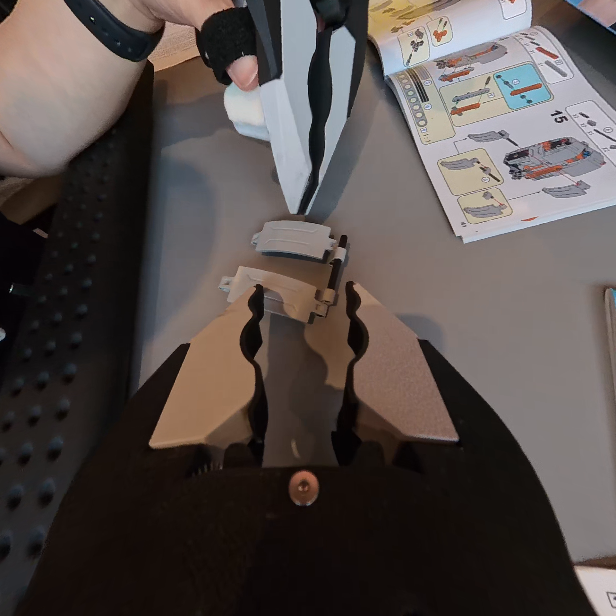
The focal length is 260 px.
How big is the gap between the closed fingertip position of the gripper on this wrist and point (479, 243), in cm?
11.5

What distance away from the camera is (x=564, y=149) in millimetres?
174

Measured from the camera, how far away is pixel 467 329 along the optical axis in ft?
0.49

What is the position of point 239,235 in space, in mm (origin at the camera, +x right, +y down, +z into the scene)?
(-56, -59, 210)

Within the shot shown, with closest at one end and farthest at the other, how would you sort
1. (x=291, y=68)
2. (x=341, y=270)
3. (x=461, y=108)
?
1. (x=291, y=68)
2. (x=341, y=270)
3. (x=461, y=108)

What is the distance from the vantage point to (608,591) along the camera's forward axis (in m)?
0.10

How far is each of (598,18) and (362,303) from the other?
0.28 m

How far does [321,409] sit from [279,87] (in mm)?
169

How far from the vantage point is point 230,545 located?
0.141ft

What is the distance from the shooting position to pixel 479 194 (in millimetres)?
175

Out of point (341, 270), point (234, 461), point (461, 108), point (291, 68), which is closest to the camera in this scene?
point (234, 461)

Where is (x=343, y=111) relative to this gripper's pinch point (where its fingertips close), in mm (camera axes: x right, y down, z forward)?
(24, -109, 8)

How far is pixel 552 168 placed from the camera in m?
0.17

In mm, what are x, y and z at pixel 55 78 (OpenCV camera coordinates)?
(-208, -189, 213)

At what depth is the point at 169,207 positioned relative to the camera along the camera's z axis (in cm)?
24.0

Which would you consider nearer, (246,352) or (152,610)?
(152,610)

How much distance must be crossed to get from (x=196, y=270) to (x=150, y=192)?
0.12 metres

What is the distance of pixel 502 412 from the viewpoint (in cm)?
13.1

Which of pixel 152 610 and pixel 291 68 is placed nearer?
pixel 152 610

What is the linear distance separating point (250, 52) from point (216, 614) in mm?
194

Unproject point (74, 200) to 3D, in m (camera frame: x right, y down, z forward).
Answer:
(-0.216, -0.100, 0.239)

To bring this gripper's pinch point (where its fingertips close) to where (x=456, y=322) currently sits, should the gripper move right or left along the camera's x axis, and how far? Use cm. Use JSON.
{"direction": "right", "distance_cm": 8.8}

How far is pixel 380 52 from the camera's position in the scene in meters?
0.23

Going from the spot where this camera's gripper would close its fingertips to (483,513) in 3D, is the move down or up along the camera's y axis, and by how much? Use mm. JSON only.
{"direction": "down", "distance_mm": 53}

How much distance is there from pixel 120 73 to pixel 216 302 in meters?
0.22

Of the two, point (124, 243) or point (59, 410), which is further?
point (124, 243)

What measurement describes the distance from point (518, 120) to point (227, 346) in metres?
0.26
